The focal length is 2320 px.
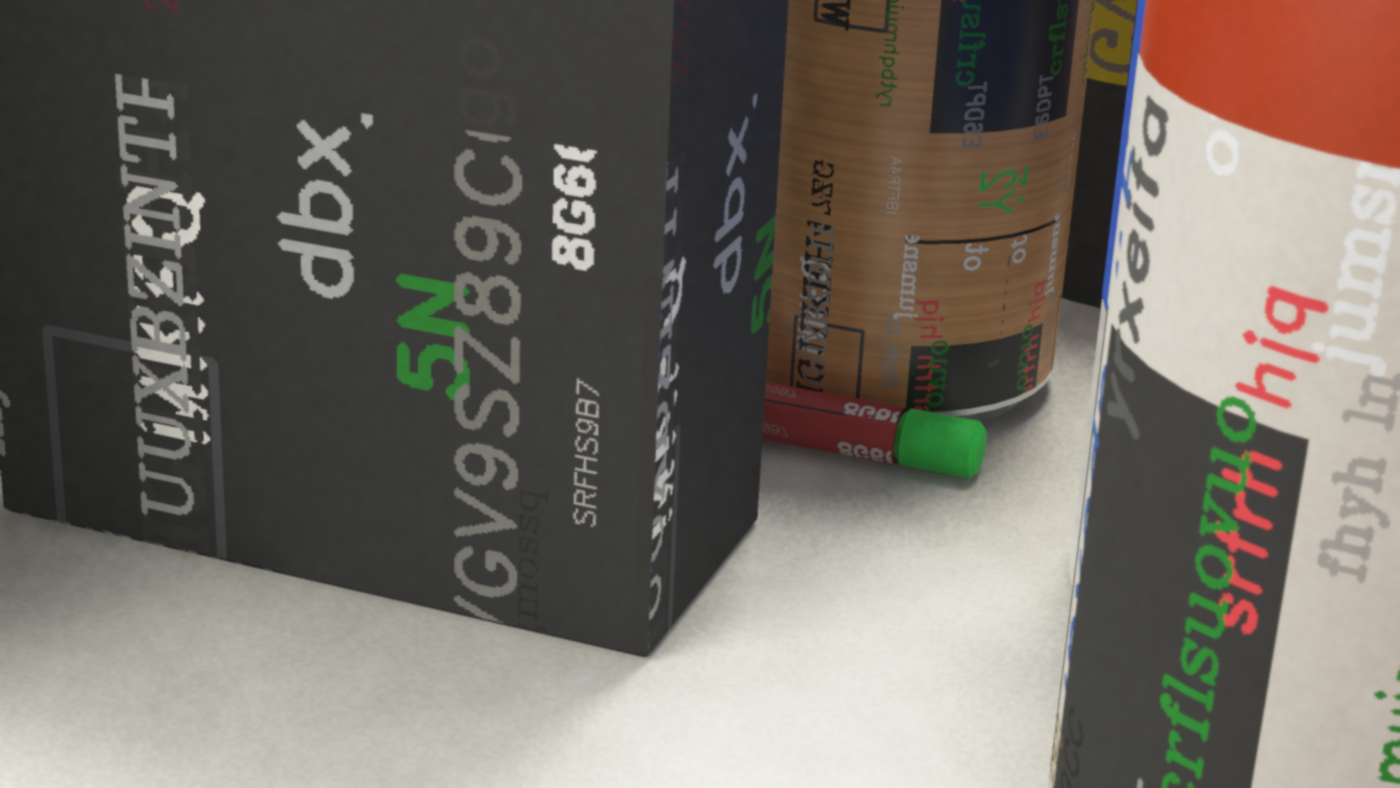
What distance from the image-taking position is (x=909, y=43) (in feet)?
1.063

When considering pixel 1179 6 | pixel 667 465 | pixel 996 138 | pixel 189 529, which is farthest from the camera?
pixel 996 138

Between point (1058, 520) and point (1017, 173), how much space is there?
5.1 centimetres

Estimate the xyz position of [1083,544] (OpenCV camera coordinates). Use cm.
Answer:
(3.7, 1.4, 22.1)

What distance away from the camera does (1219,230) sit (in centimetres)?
19.1

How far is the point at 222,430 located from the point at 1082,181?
0.167 meters

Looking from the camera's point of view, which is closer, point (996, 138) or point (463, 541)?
point (463, 541)

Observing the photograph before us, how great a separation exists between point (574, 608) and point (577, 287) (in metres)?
0.043

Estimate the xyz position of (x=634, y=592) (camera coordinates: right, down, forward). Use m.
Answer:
(-0.008, 0.024, 0.284)

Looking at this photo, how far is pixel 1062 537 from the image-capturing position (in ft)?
1.058

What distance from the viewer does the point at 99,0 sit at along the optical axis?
0.279 metres

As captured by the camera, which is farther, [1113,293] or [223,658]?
[223,658]

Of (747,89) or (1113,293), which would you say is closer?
(1113,293)

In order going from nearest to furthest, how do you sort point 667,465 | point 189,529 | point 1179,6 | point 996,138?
point 1179,6 → point 667,465 → point 189,529 → point 996,138

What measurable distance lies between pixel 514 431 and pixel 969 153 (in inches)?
3.47

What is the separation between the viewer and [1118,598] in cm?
21.2

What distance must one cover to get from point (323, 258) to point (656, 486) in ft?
0.161

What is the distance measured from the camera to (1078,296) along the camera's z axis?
1.327 feet

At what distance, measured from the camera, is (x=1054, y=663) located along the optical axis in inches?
11.45

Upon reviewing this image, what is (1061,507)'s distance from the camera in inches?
13.04

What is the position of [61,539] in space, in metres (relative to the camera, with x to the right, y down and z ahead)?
(-0.085, 0.019, 0.309)

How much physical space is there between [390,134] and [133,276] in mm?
44

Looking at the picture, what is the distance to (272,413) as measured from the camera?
0.293 m
